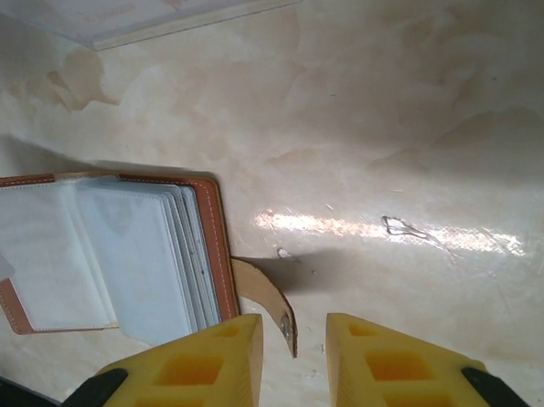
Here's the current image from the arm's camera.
Q1. Distance from the end of the fingers to the tan strap at (254, 286), please.
A1. Around 8.3 cm.

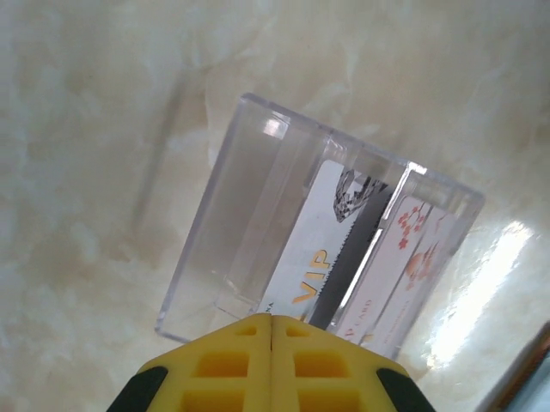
Q2. Distance from the end of the fingers to the pale whitish credit card at (335, 201), please.
A2. Around 6.2 cm.

